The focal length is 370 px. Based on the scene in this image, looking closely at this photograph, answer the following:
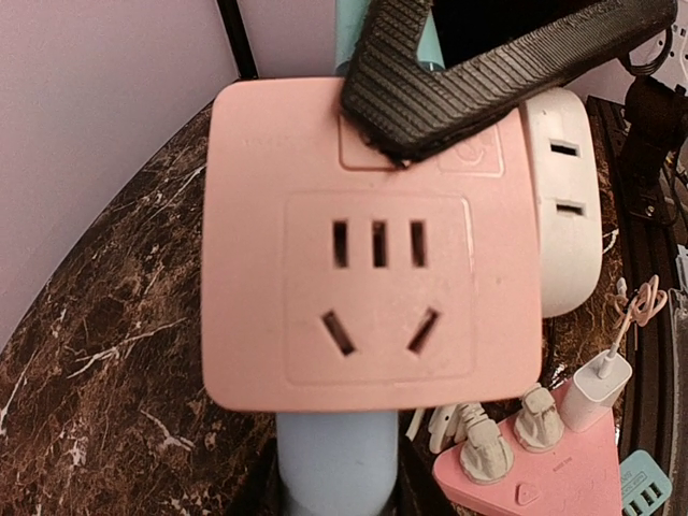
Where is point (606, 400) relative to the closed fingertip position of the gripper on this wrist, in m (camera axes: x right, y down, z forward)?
(0.164, 0.032, 0.079)

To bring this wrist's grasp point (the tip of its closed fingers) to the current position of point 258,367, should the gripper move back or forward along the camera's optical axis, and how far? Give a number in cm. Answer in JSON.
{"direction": "back", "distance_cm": 3.6}

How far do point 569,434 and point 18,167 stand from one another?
67.6cm

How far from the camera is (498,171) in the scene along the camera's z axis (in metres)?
0.06

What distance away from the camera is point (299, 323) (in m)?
0.06

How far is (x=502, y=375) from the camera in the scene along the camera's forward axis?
2.17 inches

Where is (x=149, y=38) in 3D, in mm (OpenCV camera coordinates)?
(-328, -392, 517)

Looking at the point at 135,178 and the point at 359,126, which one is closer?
the point at 359,126

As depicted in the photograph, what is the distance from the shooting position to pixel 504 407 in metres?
0.25

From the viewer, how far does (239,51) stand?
72.5 cm

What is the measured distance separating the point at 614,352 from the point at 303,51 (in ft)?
2.50

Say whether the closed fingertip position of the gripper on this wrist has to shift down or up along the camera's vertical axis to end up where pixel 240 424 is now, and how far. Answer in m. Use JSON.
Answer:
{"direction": "down", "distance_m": 0.085}

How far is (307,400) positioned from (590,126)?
2.035ft

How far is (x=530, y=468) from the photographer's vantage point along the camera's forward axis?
18.4cm

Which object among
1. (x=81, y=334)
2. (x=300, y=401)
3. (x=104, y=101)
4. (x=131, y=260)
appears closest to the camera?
(x=300, y=401)

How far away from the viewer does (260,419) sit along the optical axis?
284mm

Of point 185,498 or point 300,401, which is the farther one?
point 185,498

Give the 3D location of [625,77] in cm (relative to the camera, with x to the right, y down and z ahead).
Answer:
(51.9, -32.4, 46.0)

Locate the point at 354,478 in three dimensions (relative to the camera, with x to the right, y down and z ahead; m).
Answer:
(0.004, 0.045, 0.067)

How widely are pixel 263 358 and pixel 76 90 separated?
1.974 ft

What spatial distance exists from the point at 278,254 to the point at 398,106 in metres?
0.03

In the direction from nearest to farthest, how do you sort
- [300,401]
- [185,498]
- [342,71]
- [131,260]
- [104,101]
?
[300,401] → [342,71] → [185,498] → [131,260] → [104,101]

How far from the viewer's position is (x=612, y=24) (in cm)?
4.8

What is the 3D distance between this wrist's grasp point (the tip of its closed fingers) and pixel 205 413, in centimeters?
24.6

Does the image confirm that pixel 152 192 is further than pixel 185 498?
Yes

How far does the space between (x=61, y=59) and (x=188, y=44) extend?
10.87 inches

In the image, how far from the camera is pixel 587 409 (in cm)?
17.5
